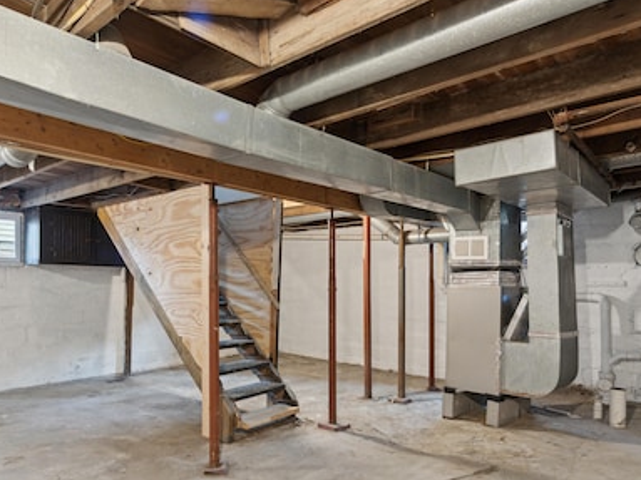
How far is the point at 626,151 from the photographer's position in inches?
132

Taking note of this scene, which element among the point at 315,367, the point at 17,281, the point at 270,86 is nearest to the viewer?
the point at 270,86

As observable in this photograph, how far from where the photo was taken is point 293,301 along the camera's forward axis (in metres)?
7.49

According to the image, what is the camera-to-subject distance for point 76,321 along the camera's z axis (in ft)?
17.2

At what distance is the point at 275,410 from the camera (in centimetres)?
357

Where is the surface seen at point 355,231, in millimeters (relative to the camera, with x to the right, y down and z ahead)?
(443, -91, 6709)

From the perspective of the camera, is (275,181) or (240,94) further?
(275,181)

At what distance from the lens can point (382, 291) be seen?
6.52 metres

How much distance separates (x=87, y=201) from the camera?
198 inches

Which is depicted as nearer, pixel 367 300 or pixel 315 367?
pixel 367 300

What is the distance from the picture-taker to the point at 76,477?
8.10 ft

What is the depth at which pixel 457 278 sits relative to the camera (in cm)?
402

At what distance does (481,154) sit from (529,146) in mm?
237

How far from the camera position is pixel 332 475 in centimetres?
268

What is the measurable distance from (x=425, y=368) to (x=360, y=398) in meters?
1.60

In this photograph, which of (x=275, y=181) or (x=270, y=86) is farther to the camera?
(x=275, y=181)

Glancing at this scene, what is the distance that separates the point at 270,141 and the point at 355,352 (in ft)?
16.7

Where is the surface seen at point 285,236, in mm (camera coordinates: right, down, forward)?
(-573, -31, 7368)

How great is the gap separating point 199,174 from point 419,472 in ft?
6.98

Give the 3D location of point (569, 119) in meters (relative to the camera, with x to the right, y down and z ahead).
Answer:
(1.25, -0.60, 2.71)

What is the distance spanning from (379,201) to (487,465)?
6.31ft

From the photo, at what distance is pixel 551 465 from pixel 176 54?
10.2 feet

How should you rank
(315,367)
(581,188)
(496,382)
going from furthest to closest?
(315,367) > (496,382) > (581,188)
